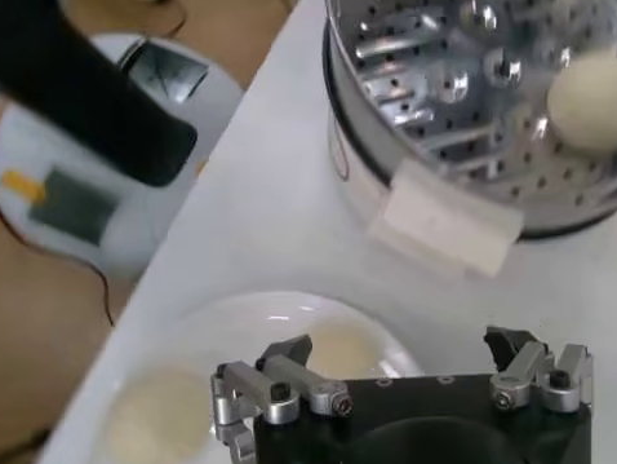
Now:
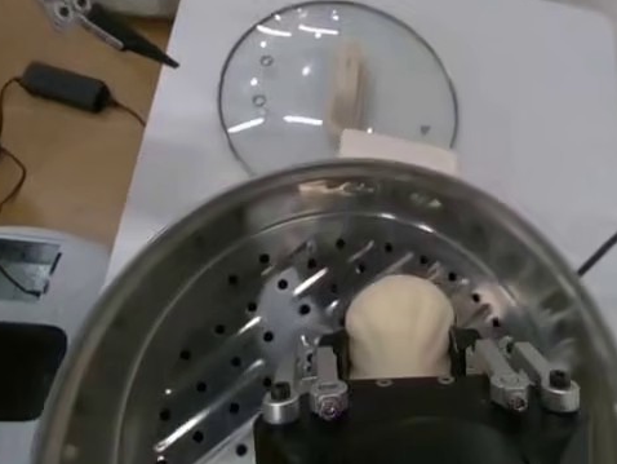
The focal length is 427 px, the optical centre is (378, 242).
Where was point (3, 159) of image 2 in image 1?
[172, 2]
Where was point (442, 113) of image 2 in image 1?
out of view
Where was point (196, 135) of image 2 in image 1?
out of view
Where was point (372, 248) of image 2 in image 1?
out of view
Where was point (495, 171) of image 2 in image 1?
out of view
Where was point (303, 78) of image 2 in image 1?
out of view
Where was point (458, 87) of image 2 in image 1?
out of view
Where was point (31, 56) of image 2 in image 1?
out of view
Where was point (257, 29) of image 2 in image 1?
out of view
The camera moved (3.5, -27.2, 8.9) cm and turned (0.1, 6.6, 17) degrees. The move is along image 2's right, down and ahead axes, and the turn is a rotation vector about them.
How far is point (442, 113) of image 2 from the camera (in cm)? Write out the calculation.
Same point in image 1: out of view, so can't triangulate
Estimated depth ≈ 50.3 cm
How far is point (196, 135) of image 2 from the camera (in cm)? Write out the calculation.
Same point in image 1: out of view, so can't triangulate
Estimated depth ≈ 46.8 cm
